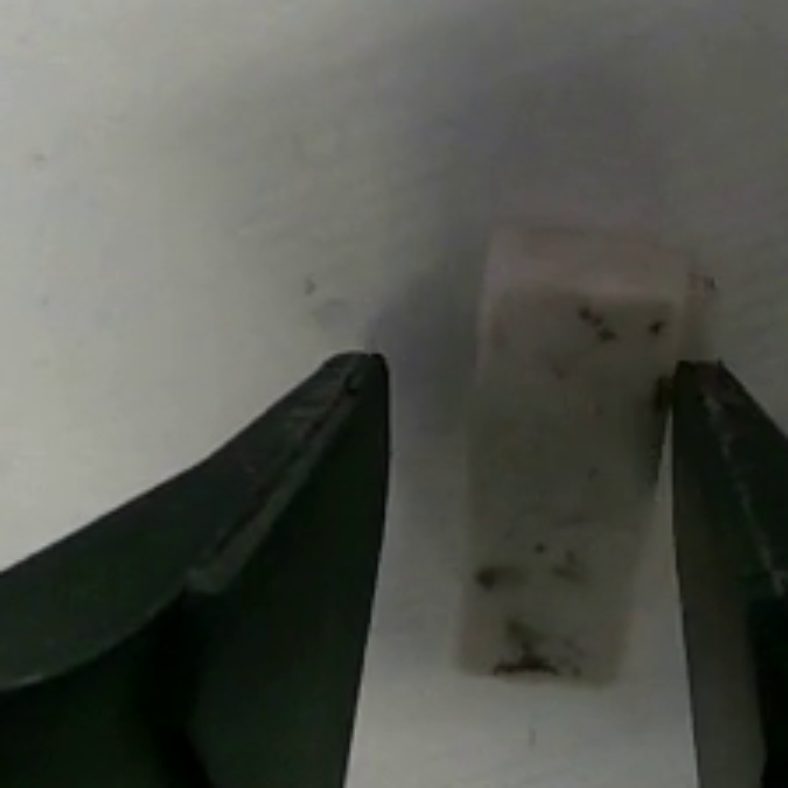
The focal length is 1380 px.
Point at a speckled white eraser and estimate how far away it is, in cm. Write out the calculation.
Pixel: (583, 309)
Opposite edges: (472, 445), (657, 466)
Span in pixels = √((657 − 472)² + (466 − 445)²) = 186 px
Real span ≈ 2.0 cm
Depth = focal length × real span / span in pixels = 1380 × 2.0 / 186 = 14.8 cm
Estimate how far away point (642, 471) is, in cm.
14.6
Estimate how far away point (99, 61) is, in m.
0.14
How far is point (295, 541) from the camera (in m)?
0.10
